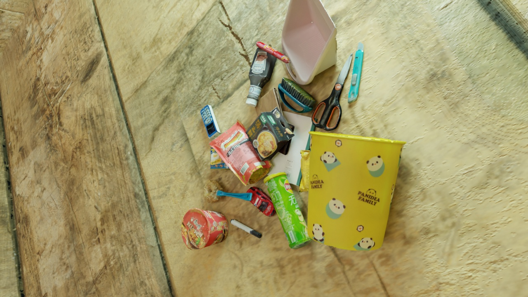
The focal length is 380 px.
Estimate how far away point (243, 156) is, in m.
1.17
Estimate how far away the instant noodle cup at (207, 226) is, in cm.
127.9
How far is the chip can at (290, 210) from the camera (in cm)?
109.9
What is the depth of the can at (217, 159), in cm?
129.8
